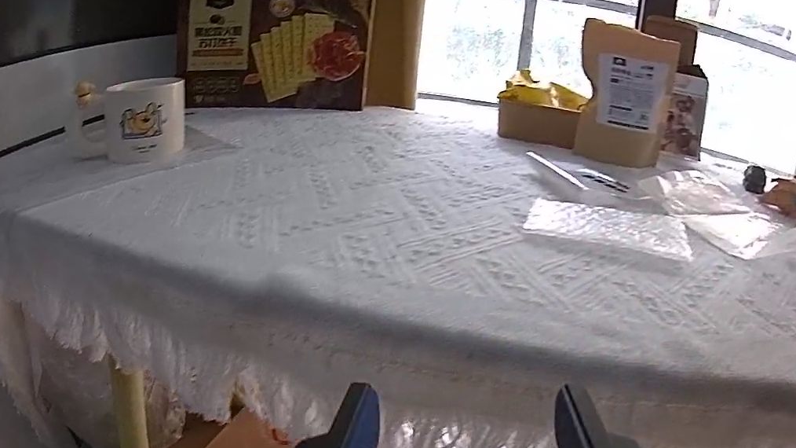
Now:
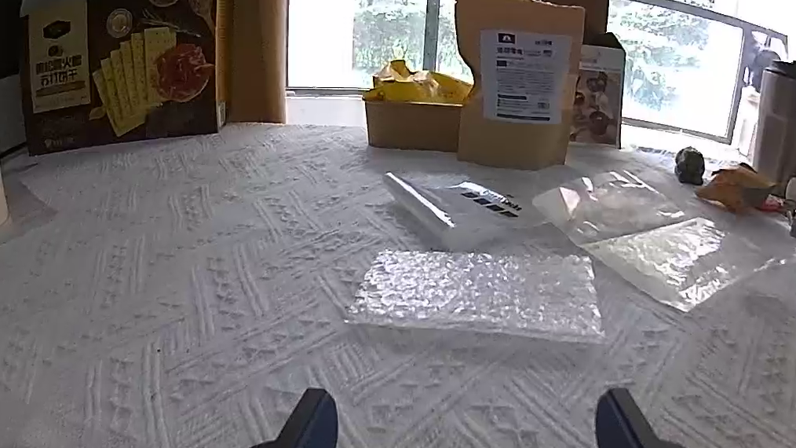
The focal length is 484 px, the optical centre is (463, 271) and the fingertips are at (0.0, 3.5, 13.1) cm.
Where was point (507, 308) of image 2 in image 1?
[630, 236]
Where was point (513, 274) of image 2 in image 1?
[630, 221]
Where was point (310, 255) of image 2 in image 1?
[482, 196]
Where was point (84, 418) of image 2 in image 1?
[336, 264]
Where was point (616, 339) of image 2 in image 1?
[700, 266]
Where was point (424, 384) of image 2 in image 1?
[582, 269]
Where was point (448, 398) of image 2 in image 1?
[598, 276]
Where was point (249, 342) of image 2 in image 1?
[456, 236]
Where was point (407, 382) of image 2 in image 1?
[571, 266]
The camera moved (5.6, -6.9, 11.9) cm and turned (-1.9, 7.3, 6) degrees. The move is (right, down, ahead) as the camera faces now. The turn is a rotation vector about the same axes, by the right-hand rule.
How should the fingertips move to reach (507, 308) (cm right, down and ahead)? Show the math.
Match in image 1: (630, 236)
Lens distortion: small
With the camera's turn undone = (630, 236) rotated by (1.9, -7.3, -6) degrees = (559, 208)
Shift in y = 208 - 308 = -100 px
Pixels from centre = 208 - 271 = -63 px
Depth = (focal length * move down - pixels from centre * move ahead) / shift = (484 * (-6.9) - (-63) * 11.9) / (-100) = (-3339.6 - (-749.7)) / (-100) = -2589.9 / (-100) = 25.9 cm
Right of the camera = (x - centre x) * depth / focal length = (507 - 463) * 25.9 / 484 = 2.4 cm
Down from the camera = (y - centre y) * depth / focal length = (308 - 271) * 25.9 / 484 = 2.0 cm
From the fingertips = (right, down, depth) - fingertips = (2.4, 2.0, 25.9) - (0.0, 3.5, 13.1) = (2.4, -1.5, 12.8) cm
Between the fingers? no
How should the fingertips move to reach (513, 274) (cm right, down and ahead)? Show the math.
Match in image 1: (630, 221)
Lens distortion: small
With the camera's turn undone = (630, 221) rotated by (1.9, -7.3, -6) degrees = (558, 193)
Shift in y = 193 - 274 = -81 px
Pixels from centre = 193 - 271 = -78 px
Depth = (focal length * move down - pixels from centre * move ahead) / shift = (484 * (-6.9) - (-78) * 11.9) / (-81) = (-3339.6 - (-928.2)) / (-81) = -2411.4 / (-81) = 29.8 cm
Right of the camera = (x - centre x) * depth / focal length = (513 - 463) * 29.8 / 484 = 3.1 cm
Down from the camera = (y - centre y) * depth / focal length = (274 - 271) * 29.8 / 484 = 0.2 cm
From the fingertips = (right, down, depth) - fingertips = (3.1, 0.2, 29.8) - (0.0, 3.5, 13.1) = (3.1, -3.3, 16.7) cm
Between the fingers? no
